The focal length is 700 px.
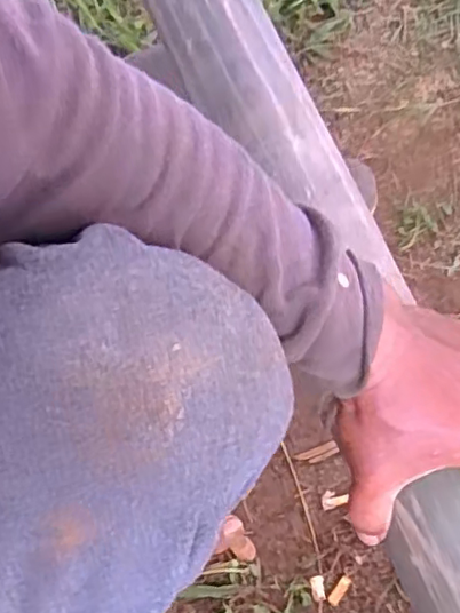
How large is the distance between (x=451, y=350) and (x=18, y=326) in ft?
0.78

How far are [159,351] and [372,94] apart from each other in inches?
26.18

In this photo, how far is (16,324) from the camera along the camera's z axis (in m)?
0.22

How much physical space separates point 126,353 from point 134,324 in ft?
0.04

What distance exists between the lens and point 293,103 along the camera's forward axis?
51.9cm

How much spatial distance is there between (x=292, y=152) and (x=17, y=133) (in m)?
0.26

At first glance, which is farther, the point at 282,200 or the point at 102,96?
the point at 282,200

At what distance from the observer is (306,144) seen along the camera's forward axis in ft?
1.59

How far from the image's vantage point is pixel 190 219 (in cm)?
29.5

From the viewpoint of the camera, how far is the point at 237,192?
309 millimetres

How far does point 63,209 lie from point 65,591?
0.15 metres

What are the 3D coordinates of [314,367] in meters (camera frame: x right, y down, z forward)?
(0.042, 0.031, 0.343)

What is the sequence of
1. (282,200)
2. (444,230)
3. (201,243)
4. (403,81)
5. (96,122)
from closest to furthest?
(96,122), (201,243), (282,200), (444,230), (403,81)

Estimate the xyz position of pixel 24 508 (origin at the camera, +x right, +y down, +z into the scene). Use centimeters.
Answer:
(-6.7, 6.5, 21.9)

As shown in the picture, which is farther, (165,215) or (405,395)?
(405,395)

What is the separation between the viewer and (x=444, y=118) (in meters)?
0.80

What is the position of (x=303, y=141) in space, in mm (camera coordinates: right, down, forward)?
(50, -109, 487)

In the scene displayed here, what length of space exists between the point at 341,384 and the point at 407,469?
2.47 inches

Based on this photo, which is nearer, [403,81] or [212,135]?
[212,135]

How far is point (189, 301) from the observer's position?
236 mm

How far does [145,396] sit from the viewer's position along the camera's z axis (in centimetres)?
21.0

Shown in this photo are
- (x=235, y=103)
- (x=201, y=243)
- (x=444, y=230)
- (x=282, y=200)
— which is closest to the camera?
(x=201, y=243)

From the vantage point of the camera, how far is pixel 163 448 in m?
0.21
